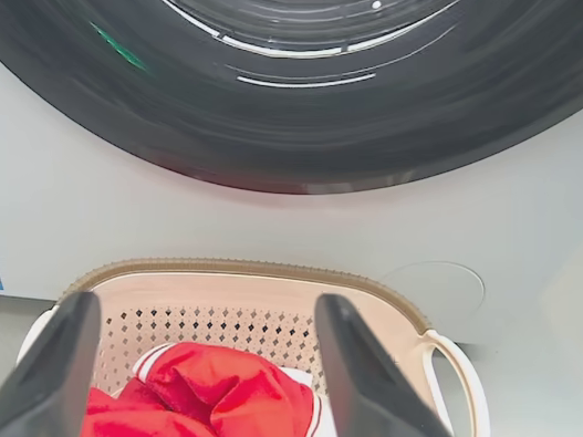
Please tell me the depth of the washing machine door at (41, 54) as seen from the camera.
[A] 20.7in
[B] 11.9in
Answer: [B] 11.9in
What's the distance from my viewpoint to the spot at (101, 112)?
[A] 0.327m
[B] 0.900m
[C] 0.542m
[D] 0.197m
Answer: [A] 0.327m
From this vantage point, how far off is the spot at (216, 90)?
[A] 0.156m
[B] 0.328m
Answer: [B] 0.328m
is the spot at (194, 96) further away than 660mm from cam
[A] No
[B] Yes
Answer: [A] No
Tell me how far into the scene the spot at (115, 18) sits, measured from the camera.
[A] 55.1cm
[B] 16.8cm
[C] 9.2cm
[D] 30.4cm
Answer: [D] 30.4cm
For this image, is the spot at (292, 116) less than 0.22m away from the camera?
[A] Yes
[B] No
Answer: [B] No
